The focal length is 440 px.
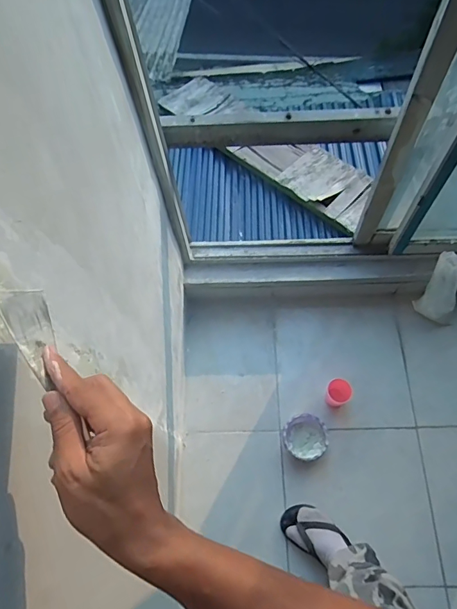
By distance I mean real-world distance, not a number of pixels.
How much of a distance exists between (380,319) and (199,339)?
59.3 cm

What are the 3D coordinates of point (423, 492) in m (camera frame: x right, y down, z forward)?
(0.553, 0.533, 1.239)

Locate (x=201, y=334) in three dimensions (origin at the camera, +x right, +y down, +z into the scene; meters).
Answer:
(-0.089, 0.099, 1.421)

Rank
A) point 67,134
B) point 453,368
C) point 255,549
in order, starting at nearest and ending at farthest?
1. point 67,134
2. point 255,549
3. point 453,368

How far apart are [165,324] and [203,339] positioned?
0.369 metres

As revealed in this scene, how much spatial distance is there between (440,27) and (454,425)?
1.060m

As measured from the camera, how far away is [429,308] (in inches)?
54.41

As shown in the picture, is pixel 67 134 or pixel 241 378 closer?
pixel 67 134

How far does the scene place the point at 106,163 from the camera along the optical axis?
65.0 centimetres

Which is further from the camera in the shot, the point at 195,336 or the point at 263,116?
the point at 195,336

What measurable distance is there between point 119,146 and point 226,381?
2.808 feet

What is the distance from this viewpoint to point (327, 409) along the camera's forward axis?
1.331m

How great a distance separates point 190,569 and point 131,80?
0.762m

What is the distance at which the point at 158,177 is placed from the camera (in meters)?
1.008

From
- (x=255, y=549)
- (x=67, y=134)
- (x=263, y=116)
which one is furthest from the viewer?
(x=255, y=549)

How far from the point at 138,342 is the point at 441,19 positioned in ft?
2.450

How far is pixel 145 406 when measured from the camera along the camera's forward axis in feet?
2.759

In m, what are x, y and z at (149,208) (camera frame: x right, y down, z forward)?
(-0.167, -0.204, 0.924)

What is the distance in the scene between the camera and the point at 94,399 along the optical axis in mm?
320

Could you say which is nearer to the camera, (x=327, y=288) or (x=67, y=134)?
(x=67, y=134)

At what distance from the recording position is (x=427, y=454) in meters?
1.286

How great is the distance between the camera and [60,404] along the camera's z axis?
0.319 m

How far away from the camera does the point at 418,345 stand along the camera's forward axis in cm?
138.6
